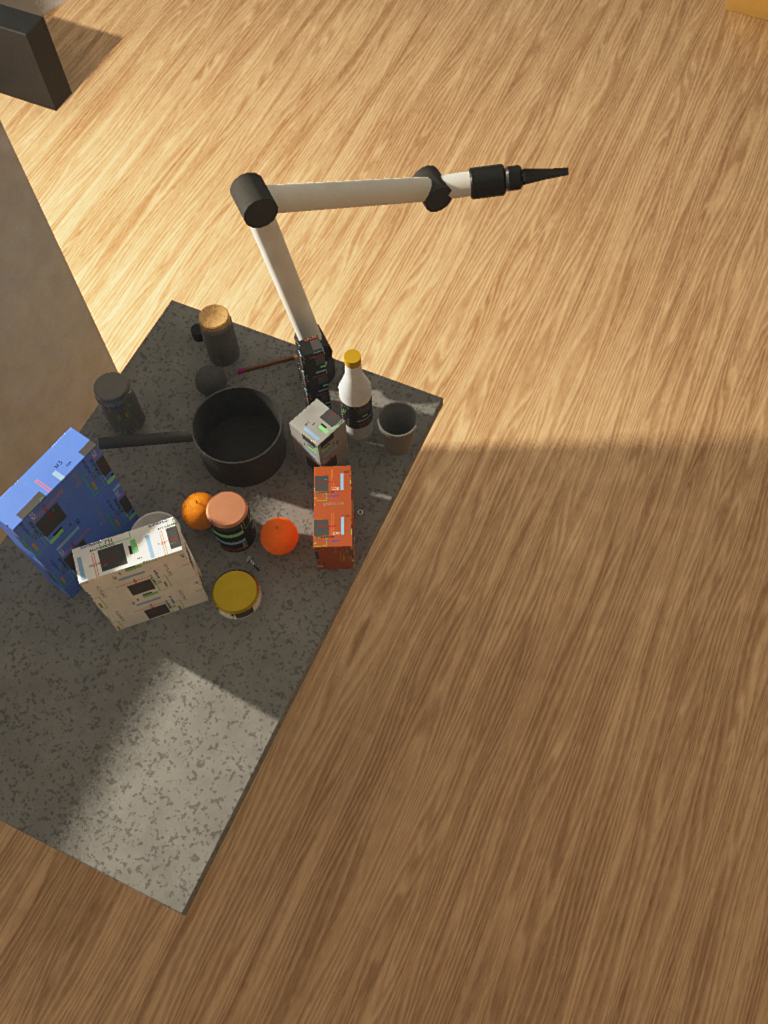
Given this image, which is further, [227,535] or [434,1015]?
[434,1015]

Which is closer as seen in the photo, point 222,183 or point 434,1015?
point 434,1015

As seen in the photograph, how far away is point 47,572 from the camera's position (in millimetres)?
1575

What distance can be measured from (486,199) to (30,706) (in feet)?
7.953

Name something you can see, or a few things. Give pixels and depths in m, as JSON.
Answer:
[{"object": "box", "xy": [319, 436], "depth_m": 1.667}]

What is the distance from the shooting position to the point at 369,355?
9.755 ft

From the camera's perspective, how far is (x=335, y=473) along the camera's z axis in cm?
166.4

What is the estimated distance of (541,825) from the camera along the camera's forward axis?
230.8 cm

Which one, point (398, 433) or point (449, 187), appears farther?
point (398, 433)

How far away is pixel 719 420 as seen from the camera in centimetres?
283.7

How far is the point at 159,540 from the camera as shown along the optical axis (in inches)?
58.07

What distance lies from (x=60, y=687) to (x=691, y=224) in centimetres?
262.8

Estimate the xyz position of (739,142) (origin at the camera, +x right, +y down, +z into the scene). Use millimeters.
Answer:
(1300, -1351, 3376)

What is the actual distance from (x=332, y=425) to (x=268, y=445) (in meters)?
0.183

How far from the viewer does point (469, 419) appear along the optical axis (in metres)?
2.856

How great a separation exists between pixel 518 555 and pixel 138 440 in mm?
1294

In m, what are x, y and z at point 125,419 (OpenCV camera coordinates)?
(-0.496, -0.178, 1.773)

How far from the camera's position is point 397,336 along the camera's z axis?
300.6 cm
